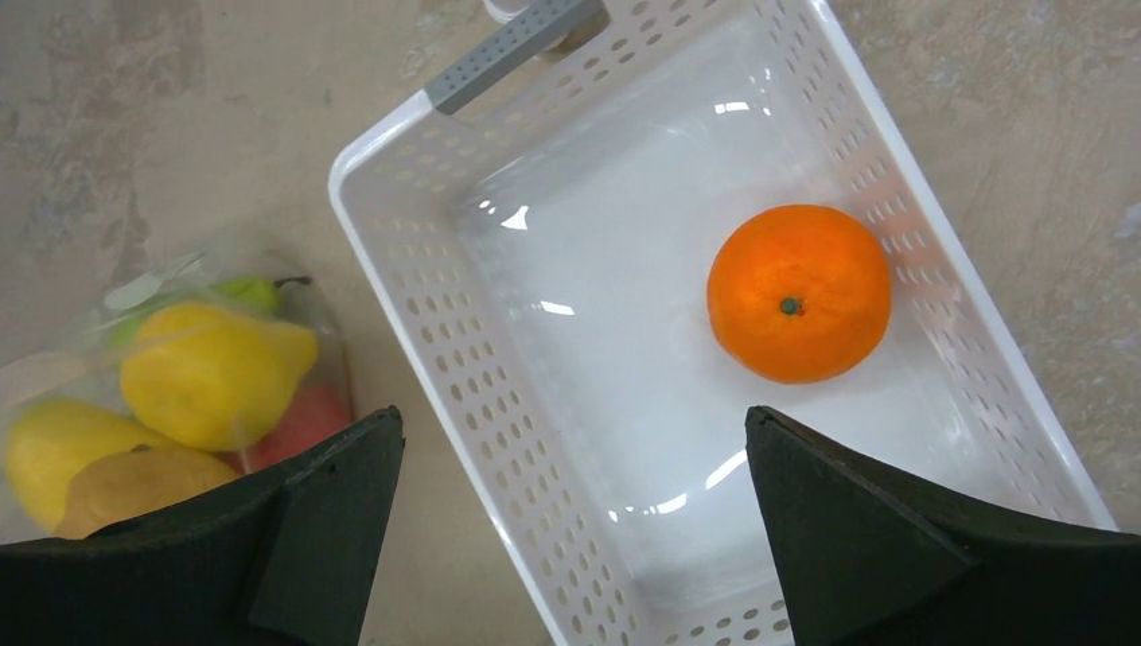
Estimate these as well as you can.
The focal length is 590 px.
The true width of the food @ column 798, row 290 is 6.9 cm.
